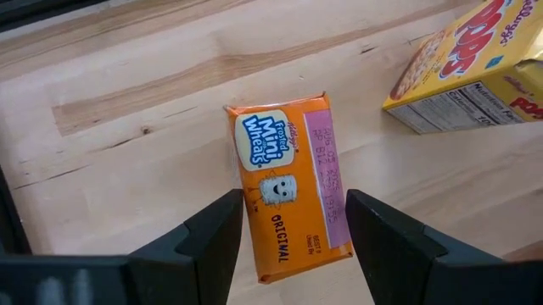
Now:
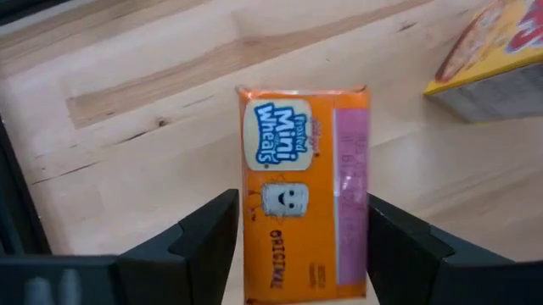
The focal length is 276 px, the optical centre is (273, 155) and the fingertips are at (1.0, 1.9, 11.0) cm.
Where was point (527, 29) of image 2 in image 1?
[453, 60]
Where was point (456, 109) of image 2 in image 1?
[408, 122]
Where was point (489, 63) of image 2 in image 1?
[427, 86]
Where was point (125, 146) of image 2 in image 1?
[112, 151]
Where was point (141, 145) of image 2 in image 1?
[126, 151]
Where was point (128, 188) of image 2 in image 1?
[113, 191]
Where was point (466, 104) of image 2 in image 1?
[415, 118]
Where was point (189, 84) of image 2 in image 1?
[172, 96]
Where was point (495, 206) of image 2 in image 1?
[445, 204]
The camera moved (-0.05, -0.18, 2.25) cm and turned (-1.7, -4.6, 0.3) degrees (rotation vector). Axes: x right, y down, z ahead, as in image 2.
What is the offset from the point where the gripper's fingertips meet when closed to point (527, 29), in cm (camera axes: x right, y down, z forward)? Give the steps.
Same point in image 1: (453, 60)
Lens distortion: small
With the camera's turn undone = (453, 60) rotated by (1.7, 4.6, -0.3) degrees = (488, 44)
Shift in x = 488 − 527 = -39 px
Pixels from centre = 488 − 273 = 215 px
Depth = (focal length × move right − pixels from centre × move ahead) / shift = (276 × (-0.05) − 215 × 2.25) / (-39) = (-13.8 − 483.75) / (-39) = -497.55 / (-39) = 12.8 cm
Right of the camera = (x − centre x) × depth / focal length = (527 − 273) × 12.8 / 276 = 11.8 cm
Down from the camera = (y − centre y) × depth / focal length = (29 − 155) × 12.8 / 276 = -5.8 cm
Offset = (right, down, depth) − fingertips = (11.8, -5.8, 12.8) − (1.0, 1.9, 11.0) = (10.8, -7.7, 1.8) cm
Between the fingers? no
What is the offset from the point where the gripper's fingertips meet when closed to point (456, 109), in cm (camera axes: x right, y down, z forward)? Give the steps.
Same point in image 1: (408, 122)
Lens distortion: small
With the camera's turn undone = (408, 122) rotated by (1.7, 4.6, -0.3) degrees = (437, 111)
Shift in x = 437 − 456 = -19 px
Pixels from centre = 437 − 273 = 164 px
Depth = (focal length × move right − pixels from centre × move ahead) / shift = (276 × (-0.05) − 164 × 2.25) / (-19) = (-13.8 − 369) / (-19) = -382.8 / (-19) = 20.1 cm
Right of the camera ≈ 13.5 cm
Down from the camera ≈ -3.4 cm
Offset = (right, down, depth) − fingertips = (13.5, -3.4, 20.1) − (1.0, 1.9, 11.0) = (12.5, -5.3, 9.1) cm
Between the fingers? no
